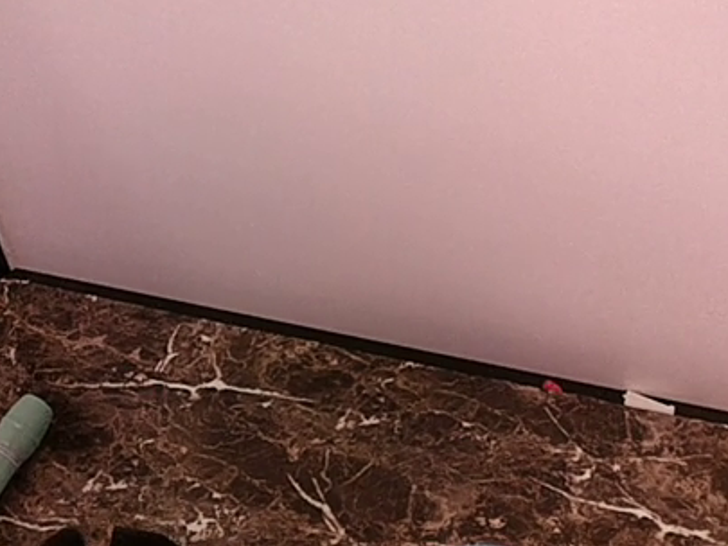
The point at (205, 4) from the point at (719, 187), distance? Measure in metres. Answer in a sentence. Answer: Between the point at (205, 4) and the point at (719, 187), the distance is 0.471 metres.
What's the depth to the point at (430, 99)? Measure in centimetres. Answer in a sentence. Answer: From where the picture was taken, the point at (430, 99) is about 50.2 centimetres away.
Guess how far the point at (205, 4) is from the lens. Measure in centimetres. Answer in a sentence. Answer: Measured from the camera, the point at (205, 4) is 48.4 centimetres away.
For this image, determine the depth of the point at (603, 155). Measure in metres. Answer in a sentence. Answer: The point at (603, 155) is at a depth of 0.496 metres.
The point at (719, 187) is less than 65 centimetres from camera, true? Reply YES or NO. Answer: YES
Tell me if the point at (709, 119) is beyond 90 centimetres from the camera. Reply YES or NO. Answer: NO
